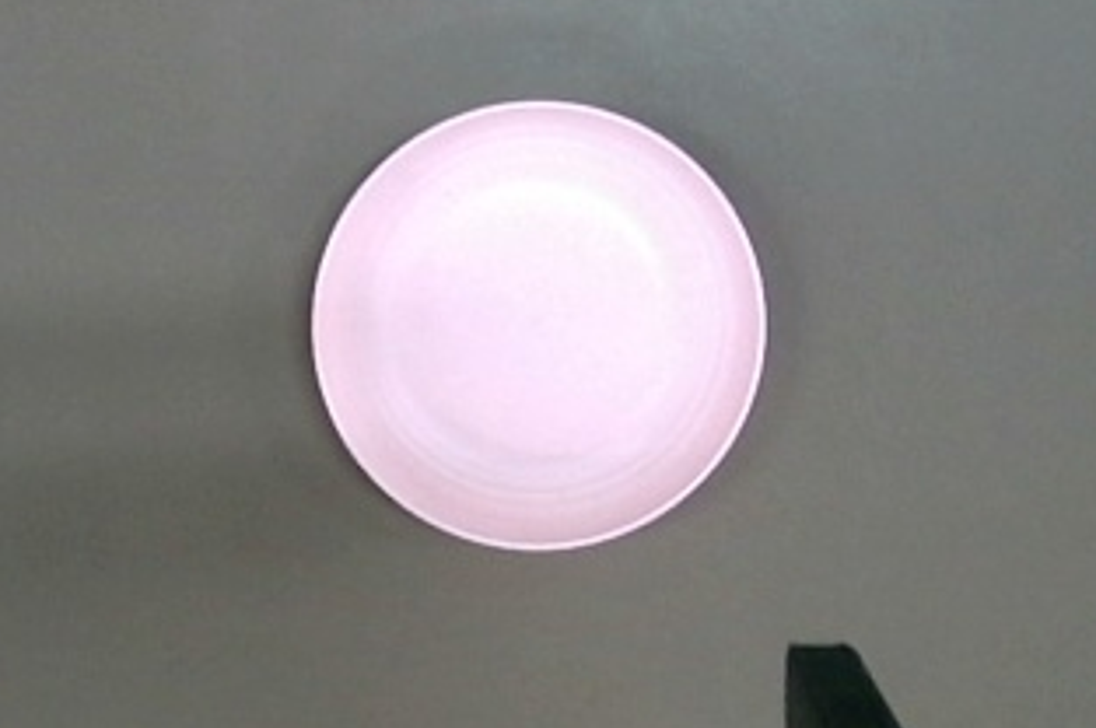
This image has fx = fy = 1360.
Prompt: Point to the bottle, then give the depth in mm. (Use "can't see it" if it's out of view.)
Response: can't see it

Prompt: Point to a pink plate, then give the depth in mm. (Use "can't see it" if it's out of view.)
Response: <540, 330>, 602 millimeters

